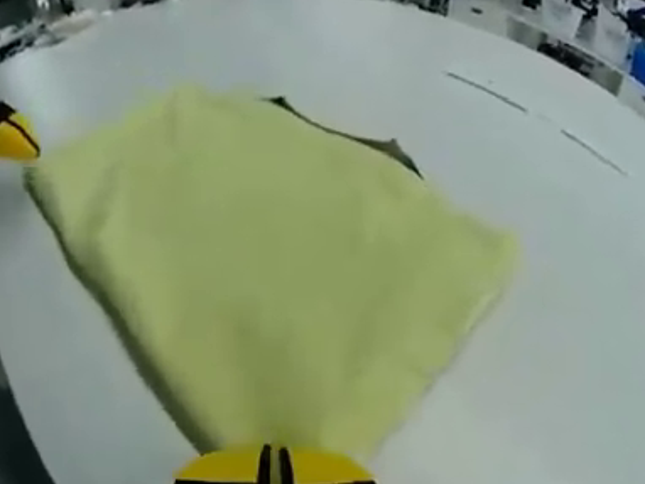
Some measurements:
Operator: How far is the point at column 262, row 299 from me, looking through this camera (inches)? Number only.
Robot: 6.9
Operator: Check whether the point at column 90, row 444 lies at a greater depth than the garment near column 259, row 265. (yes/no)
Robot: No.
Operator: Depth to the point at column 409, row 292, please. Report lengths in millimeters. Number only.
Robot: 177
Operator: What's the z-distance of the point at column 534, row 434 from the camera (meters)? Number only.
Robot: 0.130
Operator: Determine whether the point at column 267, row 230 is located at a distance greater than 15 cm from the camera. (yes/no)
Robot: Yes.
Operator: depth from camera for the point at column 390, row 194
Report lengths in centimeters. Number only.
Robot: 22.9
